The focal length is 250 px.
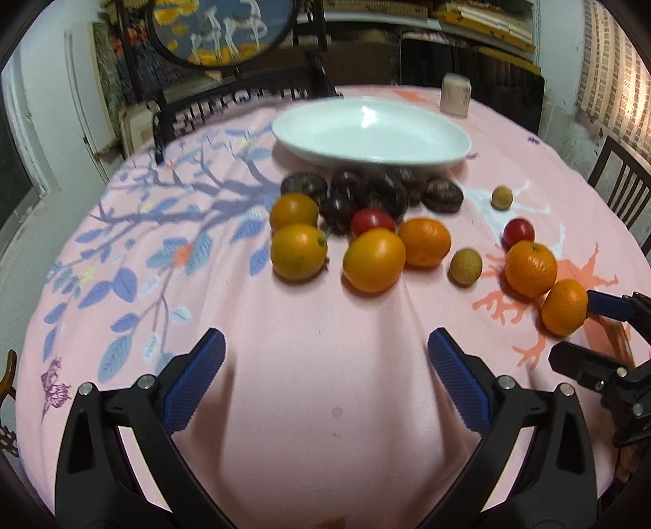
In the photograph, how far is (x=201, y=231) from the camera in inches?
8.14

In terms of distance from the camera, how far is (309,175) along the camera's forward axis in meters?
0.218

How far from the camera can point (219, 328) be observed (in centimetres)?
14.6

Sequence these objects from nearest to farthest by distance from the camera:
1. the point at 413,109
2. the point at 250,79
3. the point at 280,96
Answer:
the point at 413,109, the point at 250,79, the point at 280,96

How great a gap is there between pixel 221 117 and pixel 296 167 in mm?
312

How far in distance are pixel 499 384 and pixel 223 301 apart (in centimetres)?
16.2

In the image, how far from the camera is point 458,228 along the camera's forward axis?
0.637 ft

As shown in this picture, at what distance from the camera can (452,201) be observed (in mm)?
200

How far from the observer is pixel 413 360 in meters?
0.126

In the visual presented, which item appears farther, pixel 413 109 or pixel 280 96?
pixel 280 96

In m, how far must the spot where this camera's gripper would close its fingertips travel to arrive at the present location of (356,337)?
0.023

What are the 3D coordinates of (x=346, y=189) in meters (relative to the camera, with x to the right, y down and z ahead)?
(0.019, -0.060, 0.213)

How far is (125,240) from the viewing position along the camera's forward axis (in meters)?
0.216

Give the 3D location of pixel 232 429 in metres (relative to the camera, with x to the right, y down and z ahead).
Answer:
(-0.050, 0.092, 0.104)

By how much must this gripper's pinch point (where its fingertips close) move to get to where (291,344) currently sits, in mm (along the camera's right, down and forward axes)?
(-20, 15, 8)

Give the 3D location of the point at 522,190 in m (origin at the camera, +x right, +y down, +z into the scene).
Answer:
(0.246, -0.085, 0.232)

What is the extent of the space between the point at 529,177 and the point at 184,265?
0.428 m

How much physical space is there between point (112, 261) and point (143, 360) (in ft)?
0.453

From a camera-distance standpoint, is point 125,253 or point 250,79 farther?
point 250,79

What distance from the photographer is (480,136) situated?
1.110ft

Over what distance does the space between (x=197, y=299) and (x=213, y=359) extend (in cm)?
7.9

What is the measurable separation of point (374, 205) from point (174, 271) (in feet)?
0.563

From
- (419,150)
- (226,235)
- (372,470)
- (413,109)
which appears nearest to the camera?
(372,470)

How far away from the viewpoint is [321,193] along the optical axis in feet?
0.694

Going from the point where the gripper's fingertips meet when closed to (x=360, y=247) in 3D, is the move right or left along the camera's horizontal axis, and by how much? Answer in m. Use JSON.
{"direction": "right", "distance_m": 0.021}

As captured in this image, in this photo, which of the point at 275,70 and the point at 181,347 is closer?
the point at 181,347

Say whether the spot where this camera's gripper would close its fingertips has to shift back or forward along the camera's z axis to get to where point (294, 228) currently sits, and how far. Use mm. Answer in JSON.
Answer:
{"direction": "forward", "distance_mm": 25}
